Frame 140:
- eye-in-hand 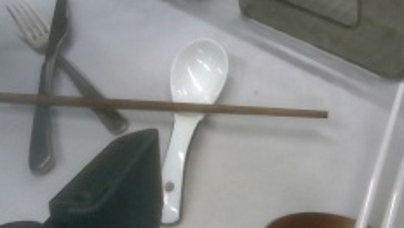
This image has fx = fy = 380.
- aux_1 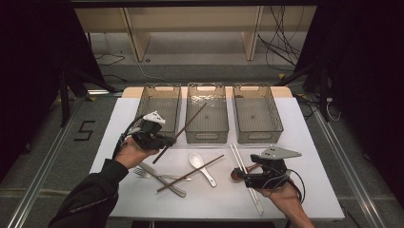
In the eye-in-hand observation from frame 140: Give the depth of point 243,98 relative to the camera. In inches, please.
Approx. 10.4 inches
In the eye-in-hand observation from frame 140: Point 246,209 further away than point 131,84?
No
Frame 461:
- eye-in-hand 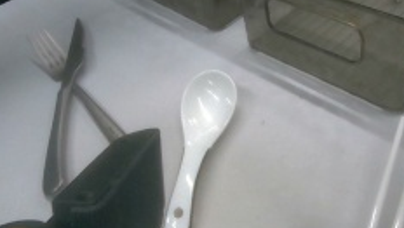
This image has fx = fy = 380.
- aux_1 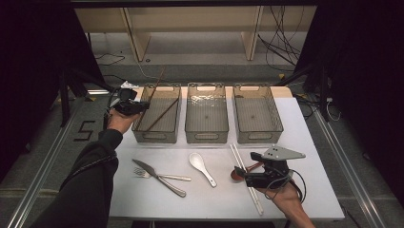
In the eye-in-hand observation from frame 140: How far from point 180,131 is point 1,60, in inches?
Approx. 8.3 inches
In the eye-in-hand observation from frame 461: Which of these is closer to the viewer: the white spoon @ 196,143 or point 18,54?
The white spoon @ 196,143
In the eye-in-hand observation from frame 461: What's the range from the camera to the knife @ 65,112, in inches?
Approx. 13.0 inches
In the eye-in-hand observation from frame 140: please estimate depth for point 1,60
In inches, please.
Approx. 14.3 inches
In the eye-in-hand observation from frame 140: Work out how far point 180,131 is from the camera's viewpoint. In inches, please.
Approx. 9.5 inches
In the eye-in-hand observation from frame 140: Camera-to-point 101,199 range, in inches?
Approx. 2.7 inches
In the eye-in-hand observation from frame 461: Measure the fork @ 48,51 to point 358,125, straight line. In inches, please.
Approx. 11.6 inches
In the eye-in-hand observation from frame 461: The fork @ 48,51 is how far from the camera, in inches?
Approx. 15.2 inches
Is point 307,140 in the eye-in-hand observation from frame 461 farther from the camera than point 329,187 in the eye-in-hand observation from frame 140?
Yes
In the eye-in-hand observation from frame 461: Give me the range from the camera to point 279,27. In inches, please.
Approx. 11.3 inches
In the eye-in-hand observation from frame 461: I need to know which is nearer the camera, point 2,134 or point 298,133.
Point 298,133
